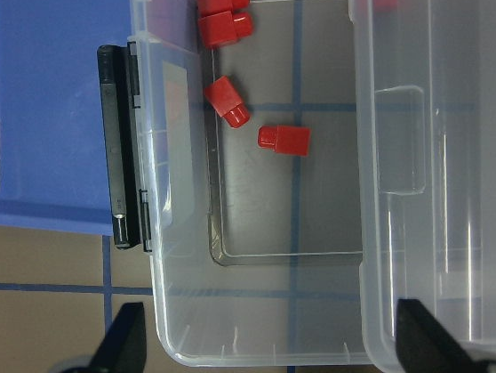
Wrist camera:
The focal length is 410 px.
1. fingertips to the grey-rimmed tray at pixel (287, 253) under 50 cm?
Yes.
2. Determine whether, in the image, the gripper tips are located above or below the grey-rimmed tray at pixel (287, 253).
Below.
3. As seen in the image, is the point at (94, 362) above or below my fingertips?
Below.
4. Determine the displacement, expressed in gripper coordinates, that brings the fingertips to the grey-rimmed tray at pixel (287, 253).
4.8 cm right, then 9.5 cm down, then 34.1 cm forward.
